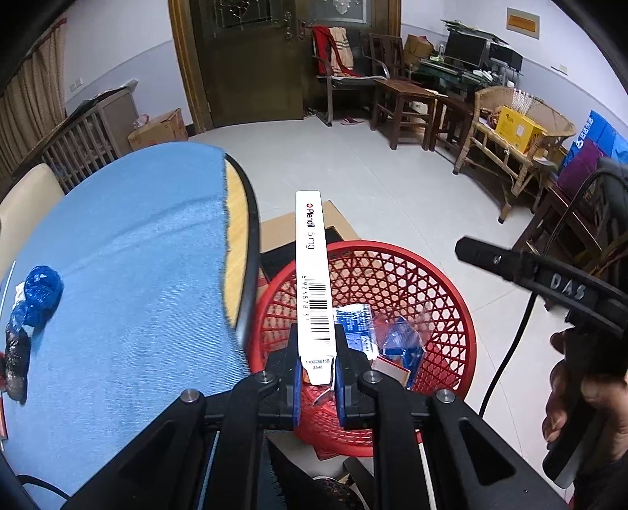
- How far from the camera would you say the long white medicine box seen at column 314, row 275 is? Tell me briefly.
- Approximately 114 millimeters.
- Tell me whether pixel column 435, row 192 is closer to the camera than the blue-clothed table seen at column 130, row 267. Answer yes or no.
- no
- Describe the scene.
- A gripper holds a long white box above a red plastic basket with several packages inside. A table with a blue cover stands to the left, and a hand is visible on the right. Behind them are chairs, a door and a desk with monitors on a pale tiled floor.
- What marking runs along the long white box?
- It has a black barcode along with some printed text.
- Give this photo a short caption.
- Gripper holding a white box over a red basket
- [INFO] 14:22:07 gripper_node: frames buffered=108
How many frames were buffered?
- 108 frames
